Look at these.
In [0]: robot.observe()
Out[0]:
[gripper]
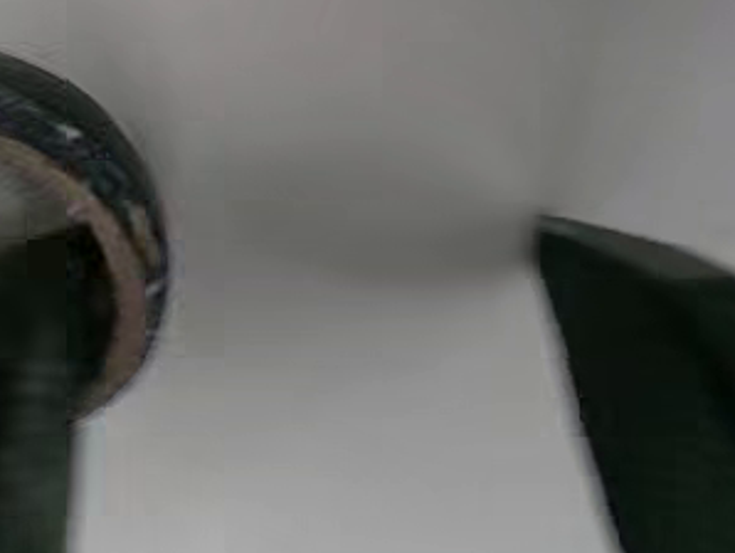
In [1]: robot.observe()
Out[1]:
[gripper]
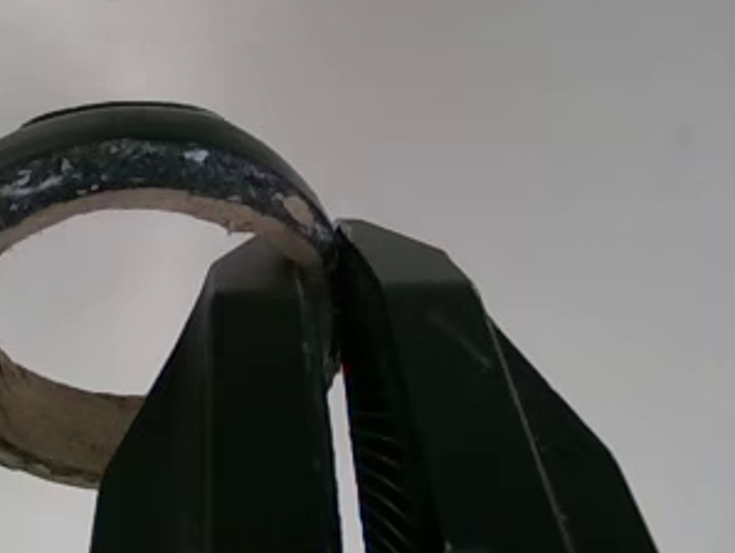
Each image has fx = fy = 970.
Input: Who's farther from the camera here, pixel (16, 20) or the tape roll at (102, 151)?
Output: pixel (16, 20)
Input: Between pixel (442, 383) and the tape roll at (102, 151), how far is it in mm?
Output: 31
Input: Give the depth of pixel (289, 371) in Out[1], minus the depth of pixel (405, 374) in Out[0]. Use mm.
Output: -37
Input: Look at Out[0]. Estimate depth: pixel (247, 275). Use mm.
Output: 100
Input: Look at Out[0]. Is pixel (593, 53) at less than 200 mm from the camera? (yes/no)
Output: Yes.
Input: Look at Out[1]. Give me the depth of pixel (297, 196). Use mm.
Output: 83
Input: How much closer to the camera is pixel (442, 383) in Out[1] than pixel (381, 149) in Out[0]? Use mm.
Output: 24
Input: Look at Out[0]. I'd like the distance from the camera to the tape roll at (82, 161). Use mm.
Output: 87
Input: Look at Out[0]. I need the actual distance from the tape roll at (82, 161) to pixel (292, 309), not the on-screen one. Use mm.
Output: 28
